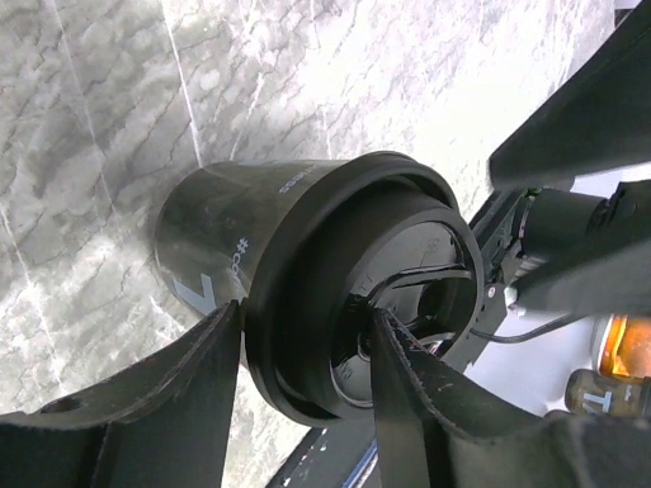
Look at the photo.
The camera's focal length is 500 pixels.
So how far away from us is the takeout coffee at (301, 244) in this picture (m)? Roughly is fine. 0.13 meters.
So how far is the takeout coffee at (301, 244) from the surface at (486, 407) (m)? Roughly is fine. 0.07 meters.
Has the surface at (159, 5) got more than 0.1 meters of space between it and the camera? Yep.
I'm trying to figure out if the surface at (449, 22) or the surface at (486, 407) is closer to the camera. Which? The surface at (486, 407).
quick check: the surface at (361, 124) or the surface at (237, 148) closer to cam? The surface at (237, 148).
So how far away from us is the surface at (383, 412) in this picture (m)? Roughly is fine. 0.11 meters.
